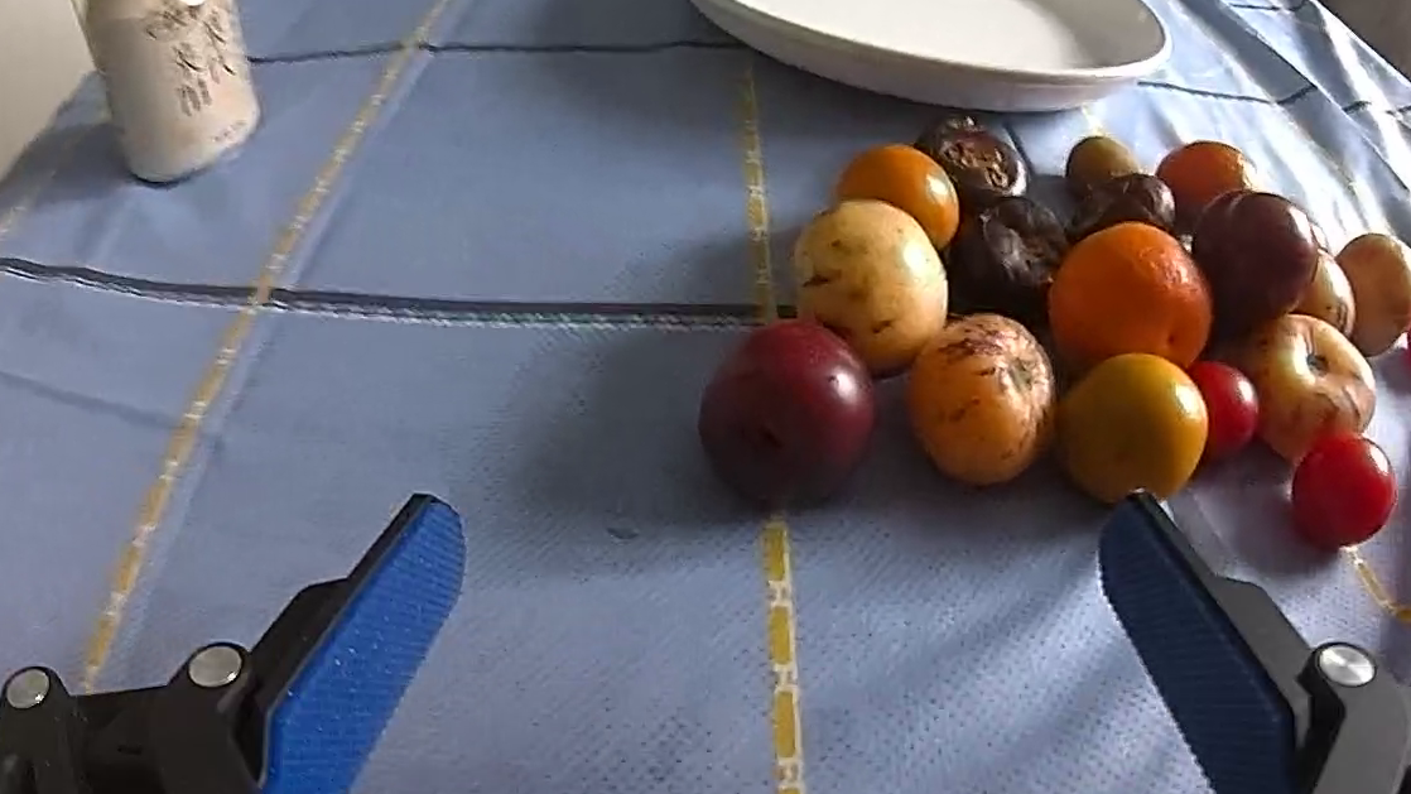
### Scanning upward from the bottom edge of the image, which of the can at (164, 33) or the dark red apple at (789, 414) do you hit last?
The can

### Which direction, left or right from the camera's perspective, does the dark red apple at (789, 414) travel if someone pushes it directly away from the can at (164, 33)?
Right

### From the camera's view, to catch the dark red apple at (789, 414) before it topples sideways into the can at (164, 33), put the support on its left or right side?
Left

